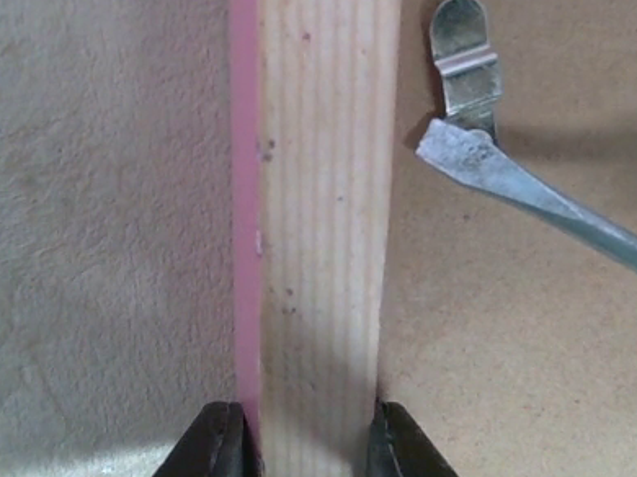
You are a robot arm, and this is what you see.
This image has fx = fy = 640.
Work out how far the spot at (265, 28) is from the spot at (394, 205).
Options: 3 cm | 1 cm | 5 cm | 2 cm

3 cm

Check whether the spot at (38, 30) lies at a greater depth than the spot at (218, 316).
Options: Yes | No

No

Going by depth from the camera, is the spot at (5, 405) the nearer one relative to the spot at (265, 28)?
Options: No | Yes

No

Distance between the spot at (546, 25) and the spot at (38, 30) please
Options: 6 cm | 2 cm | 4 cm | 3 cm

6 cm

